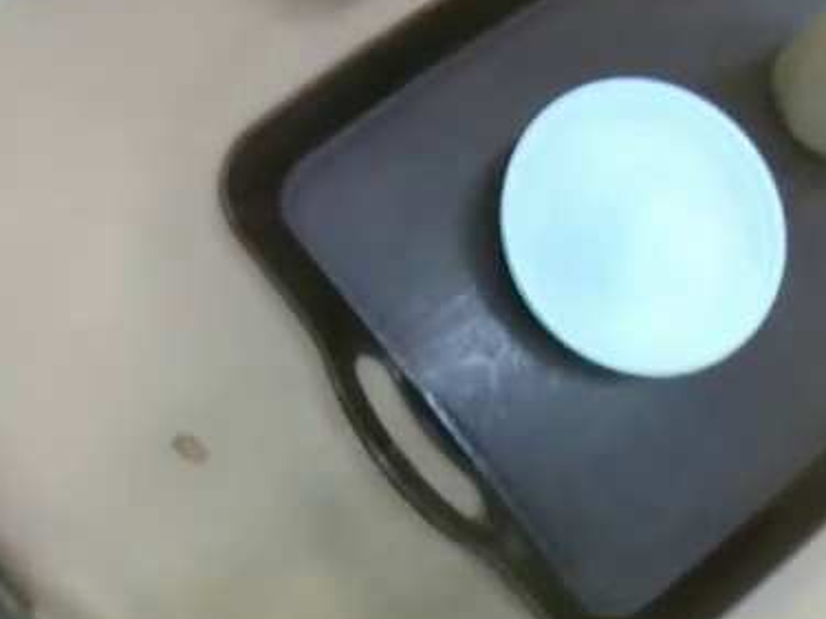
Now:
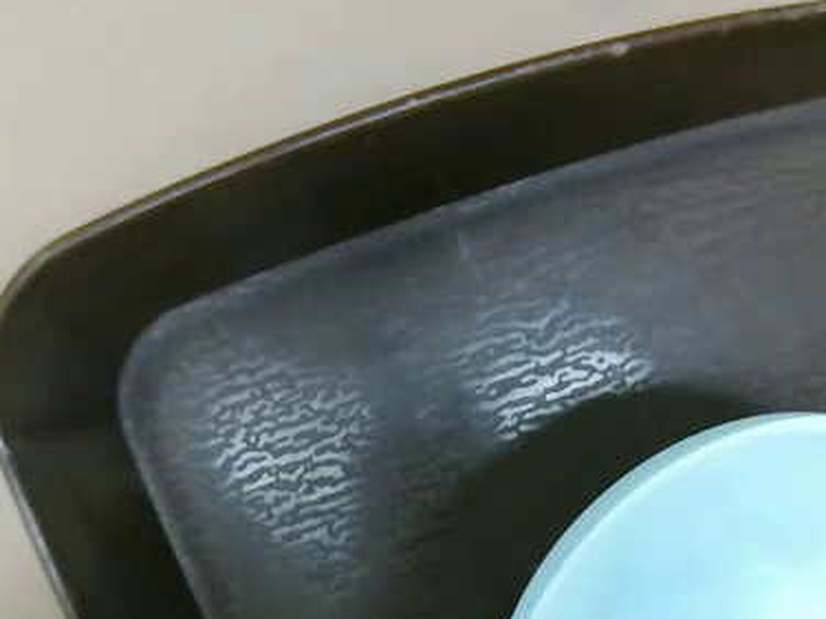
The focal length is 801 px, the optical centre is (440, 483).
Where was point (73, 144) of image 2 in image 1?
[220, 109]
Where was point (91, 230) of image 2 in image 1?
[262, 124]
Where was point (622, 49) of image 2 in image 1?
out of view
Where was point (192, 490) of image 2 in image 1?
[332, 249]
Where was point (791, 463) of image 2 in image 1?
[596, 118]
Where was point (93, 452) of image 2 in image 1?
[279, 238]
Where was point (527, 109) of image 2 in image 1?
[435, 29]
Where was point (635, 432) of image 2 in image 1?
hidden
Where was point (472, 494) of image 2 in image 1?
[470, 210]
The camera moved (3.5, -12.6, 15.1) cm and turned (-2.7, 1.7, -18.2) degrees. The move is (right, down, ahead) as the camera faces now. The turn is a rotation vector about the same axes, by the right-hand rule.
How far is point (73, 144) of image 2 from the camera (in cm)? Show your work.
Match in image 1: (220, 109)
Lens distortion: too large to triangulate
Depth: about 15.5 cm
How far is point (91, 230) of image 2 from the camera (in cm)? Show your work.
Match in image 1: (262, 124)
Lens distortion: too large to triangulate
Depth: about 13.1 cm
